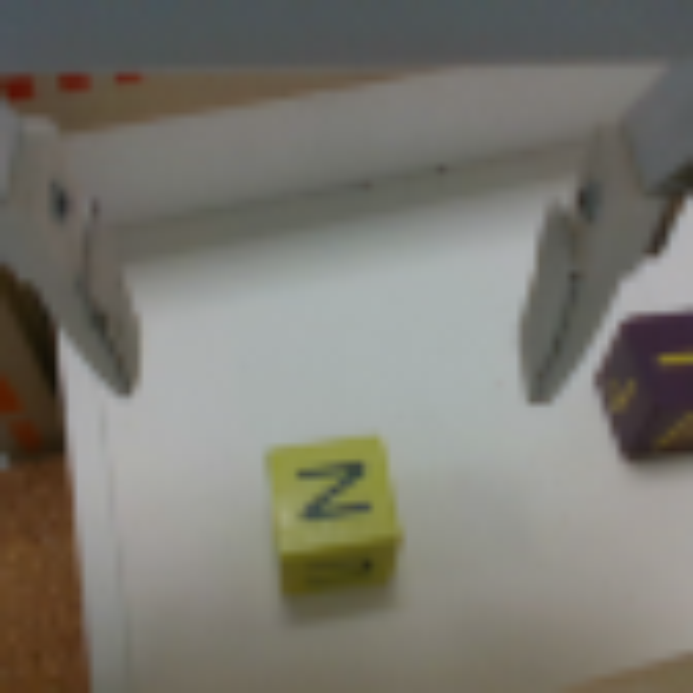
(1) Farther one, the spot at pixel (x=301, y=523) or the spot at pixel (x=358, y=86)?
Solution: The spot at pixel (x=358, y=86)
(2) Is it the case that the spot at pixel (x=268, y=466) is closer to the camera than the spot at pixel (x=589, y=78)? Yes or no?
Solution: Yes
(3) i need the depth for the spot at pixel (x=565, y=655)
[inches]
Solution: 10.3 inches
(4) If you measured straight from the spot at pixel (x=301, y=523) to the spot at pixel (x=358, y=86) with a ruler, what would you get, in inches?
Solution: 5.8 inches
